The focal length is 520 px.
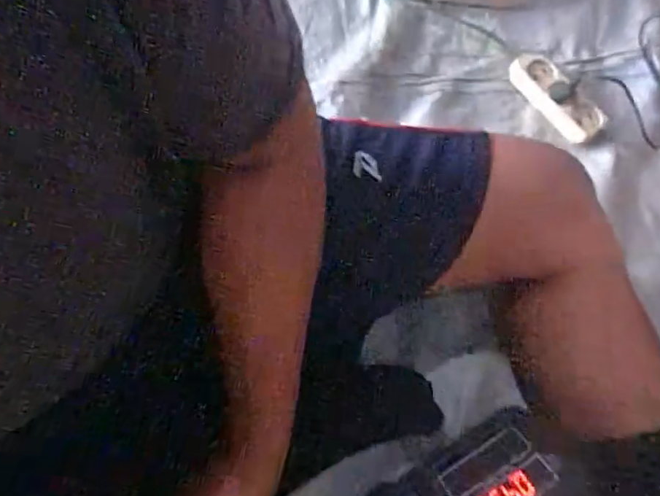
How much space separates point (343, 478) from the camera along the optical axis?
507mm

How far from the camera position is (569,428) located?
0.48m

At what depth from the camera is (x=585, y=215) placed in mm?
452

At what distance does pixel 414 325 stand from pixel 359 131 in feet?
0.65

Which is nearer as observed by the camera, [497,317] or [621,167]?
[497,317]

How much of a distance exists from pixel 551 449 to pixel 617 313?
135mm

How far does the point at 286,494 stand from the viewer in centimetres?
50.8

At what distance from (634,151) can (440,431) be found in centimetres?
44.5

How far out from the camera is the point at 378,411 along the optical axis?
0.53 m

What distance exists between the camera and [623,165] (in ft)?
2.19

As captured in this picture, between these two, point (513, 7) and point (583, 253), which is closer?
point (583, 253)

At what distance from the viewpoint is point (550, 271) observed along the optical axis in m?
0.48

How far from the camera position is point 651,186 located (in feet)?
2.12

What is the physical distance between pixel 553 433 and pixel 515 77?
1.469 ft

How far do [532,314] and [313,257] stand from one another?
0.22m

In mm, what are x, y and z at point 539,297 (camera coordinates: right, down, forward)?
(195, 43, 485)

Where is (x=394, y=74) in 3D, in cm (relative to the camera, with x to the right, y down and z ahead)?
(9.0, -24.0, 68.7)

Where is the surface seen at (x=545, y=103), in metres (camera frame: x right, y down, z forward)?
(0.284, -0.193, 0.661)

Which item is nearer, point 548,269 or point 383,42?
point 548,269

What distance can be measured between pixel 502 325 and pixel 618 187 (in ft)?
1.01

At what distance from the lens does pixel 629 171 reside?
664 mm
